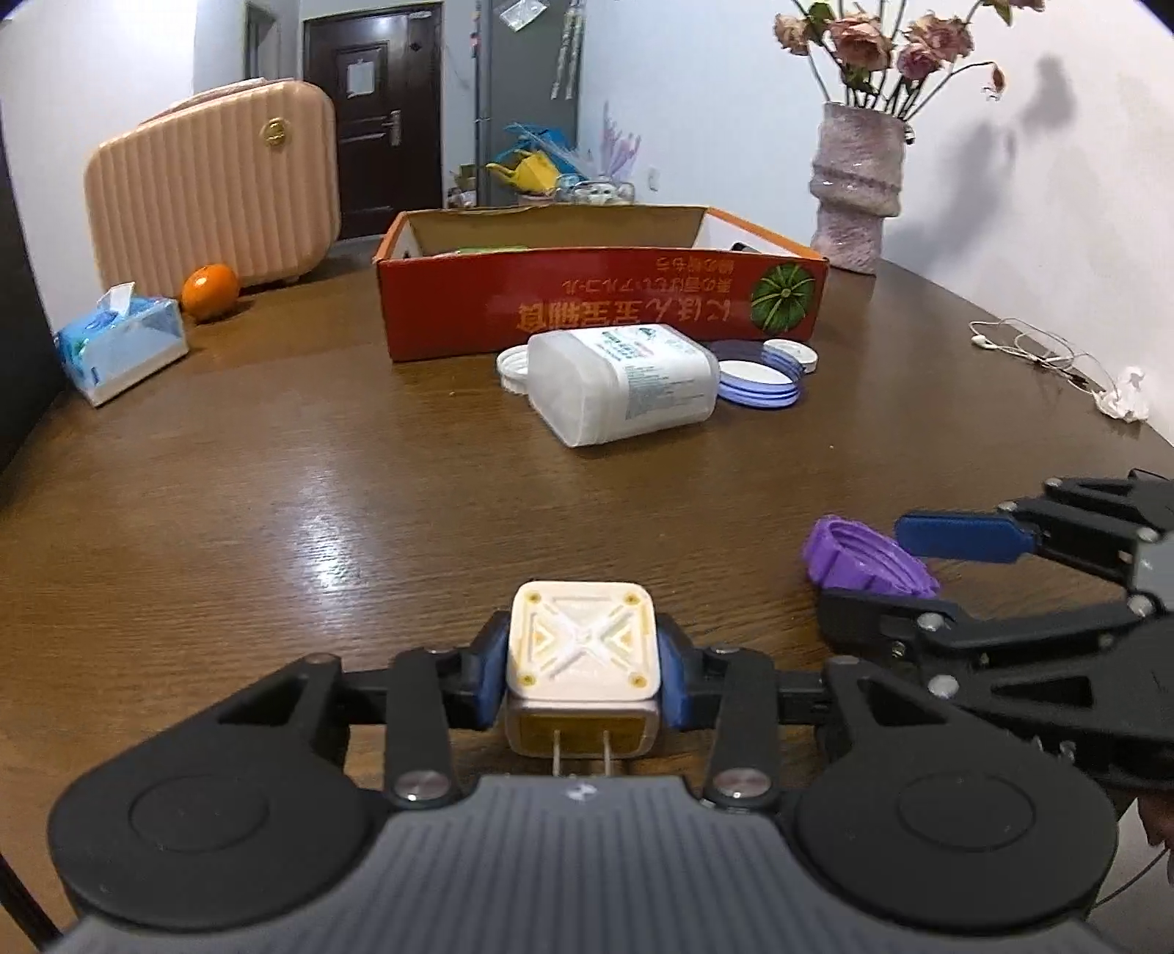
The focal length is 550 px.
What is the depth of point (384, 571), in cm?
19.2
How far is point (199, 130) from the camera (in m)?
0.356
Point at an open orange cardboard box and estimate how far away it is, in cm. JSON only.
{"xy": [588, 294], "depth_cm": 33.3}
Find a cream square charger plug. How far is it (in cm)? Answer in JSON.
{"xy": [584, 650], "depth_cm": 12.6}
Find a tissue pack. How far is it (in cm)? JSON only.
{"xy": [122, 353], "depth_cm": 30.1}
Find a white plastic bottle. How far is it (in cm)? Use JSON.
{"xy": [624, 386], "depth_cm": 23.9}
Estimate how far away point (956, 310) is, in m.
0.565
